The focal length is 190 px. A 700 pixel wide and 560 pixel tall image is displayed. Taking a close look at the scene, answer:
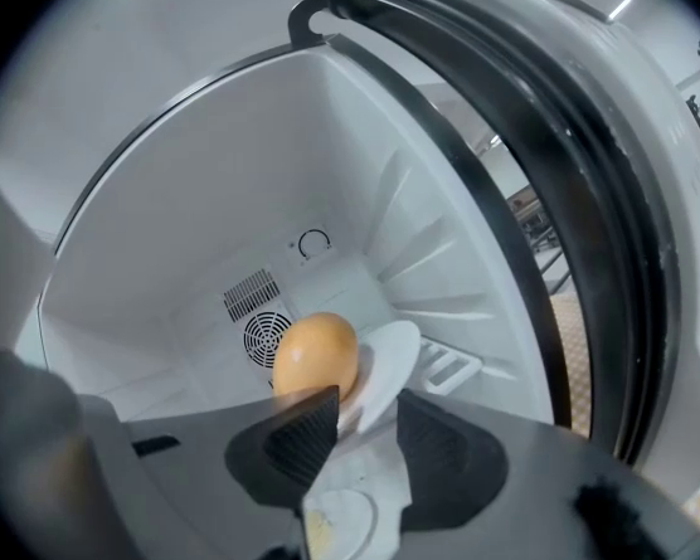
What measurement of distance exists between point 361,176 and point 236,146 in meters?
0.101

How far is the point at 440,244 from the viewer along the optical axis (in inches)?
3.61

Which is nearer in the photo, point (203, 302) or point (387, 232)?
point (387, 232)

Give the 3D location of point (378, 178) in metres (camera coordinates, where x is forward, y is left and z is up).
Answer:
(0.111, -0.017, 0.064)

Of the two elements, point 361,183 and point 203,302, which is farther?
point 203,302

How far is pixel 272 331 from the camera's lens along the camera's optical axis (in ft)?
0.828

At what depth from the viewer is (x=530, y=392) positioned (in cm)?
6.5

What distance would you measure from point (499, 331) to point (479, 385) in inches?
2.68

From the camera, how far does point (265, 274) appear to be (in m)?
0.268

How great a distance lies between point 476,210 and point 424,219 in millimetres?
28

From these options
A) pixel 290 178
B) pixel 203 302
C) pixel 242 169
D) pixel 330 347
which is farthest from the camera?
pixel 203 302

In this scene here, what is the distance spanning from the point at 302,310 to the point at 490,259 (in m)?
0.235

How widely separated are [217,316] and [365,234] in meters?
0.247

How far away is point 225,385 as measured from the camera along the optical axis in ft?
0.802

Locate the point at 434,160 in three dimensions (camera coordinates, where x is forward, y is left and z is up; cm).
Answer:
(7.2, -3.6, 5.4)

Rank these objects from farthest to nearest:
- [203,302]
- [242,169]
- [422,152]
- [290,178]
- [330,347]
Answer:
1. [203,302]
2. [290,178]
3. [242,169]
4. [330,347]
5. [422,152]

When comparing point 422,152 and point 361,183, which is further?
point 361,183

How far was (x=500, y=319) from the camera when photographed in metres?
0.073

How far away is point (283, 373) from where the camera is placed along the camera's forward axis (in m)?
0.121

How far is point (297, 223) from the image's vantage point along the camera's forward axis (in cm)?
27.0

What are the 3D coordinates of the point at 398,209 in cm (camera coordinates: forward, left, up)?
(11.0, -2.9, 4.3)

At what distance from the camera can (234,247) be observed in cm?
24.1

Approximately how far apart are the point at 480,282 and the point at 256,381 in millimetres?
301
